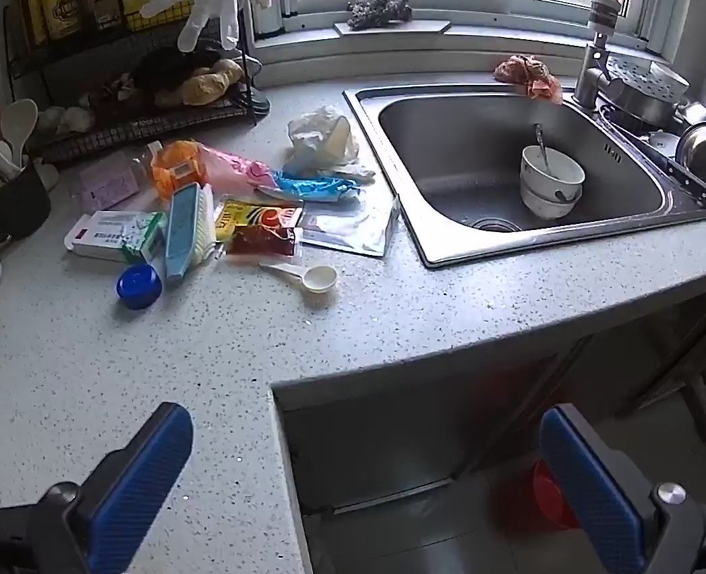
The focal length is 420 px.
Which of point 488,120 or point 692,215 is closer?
point 692,215

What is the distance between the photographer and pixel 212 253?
394mm

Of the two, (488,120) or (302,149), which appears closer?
(302,149)

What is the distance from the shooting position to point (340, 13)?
0.646m

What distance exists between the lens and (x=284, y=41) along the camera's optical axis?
0.615 metres

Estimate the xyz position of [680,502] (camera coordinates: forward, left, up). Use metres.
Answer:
(0.057, -0.069, -0.046)

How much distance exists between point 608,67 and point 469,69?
0.996ft

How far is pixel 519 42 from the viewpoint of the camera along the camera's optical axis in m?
0.671

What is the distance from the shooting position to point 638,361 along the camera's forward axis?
24.47 inches

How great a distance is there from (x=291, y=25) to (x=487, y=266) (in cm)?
58.9

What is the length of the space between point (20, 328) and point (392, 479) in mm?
666

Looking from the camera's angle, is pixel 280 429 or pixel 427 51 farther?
pixel 427 51

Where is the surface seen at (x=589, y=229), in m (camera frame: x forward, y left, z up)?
(0.395, -0.257, 0.062)

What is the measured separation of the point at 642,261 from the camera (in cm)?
37.4

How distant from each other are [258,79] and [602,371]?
0.764 meters

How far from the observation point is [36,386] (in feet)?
0.963

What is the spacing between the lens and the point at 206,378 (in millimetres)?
306
